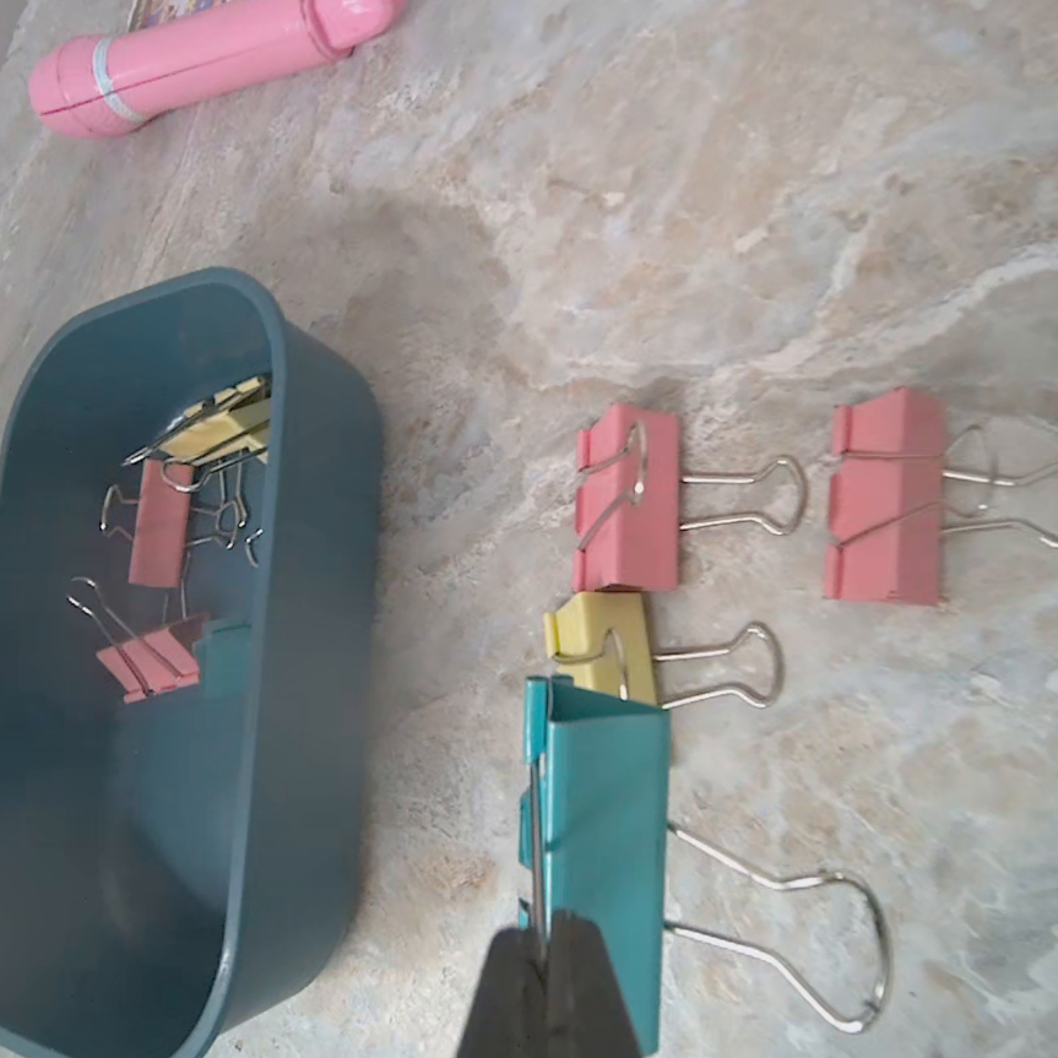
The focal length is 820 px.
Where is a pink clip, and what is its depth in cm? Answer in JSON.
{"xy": [889, 433], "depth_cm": 21.1}
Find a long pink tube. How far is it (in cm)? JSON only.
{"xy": [104, 81], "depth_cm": 41.3}
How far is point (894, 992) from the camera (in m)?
0.203
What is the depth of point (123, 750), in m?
0.356
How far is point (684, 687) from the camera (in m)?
0.244
